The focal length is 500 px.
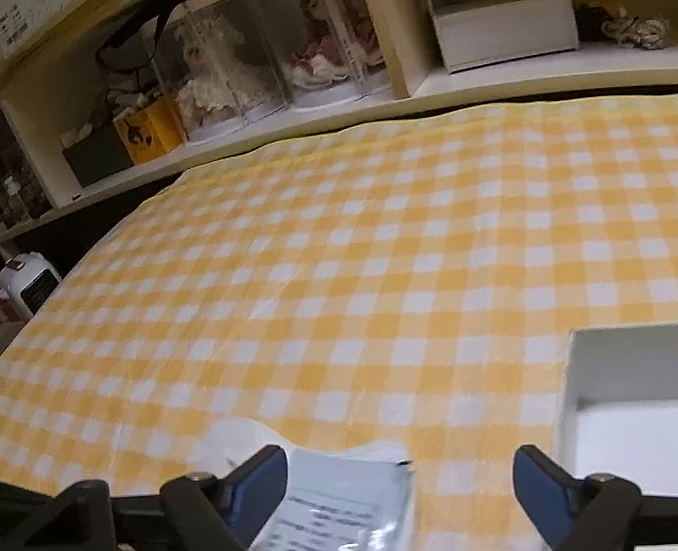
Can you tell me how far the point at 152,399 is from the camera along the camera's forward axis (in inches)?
13.31

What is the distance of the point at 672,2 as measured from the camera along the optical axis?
525 mm

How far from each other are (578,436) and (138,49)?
779mm

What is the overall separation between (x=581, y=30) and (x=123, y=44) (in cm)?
65.8

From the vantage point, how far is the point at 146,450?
0.30 meters

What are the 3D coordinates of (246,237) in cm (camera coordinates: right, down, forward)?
(-8.6, -3.6, 45.9)

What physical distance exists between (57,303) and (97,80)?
0.61 m

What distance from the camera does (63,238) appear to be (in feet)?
3.06

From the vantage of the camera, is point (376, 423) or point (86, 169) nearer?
point (376, 423)

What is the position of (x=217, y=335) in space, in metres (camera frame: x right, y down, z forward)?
(-0.091, 0.043, 0.366)

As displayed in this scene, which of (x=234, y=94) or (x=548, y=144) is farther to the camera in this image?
(x=234, y=94)

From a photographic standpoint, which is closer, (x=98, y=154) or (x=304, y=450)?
(x=304, y=450)

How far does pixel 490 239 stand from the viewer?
0.34m

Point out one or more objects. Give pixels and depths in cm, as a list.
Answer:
- packet [342,526]: 22.0 cm

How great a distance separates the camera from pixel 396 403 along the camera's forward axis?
267mm

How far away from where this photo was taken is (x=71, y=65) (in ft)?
2.78

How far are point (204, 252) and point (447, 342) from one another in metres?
0.27

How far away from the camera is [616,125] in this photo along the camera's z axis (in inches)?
15.55
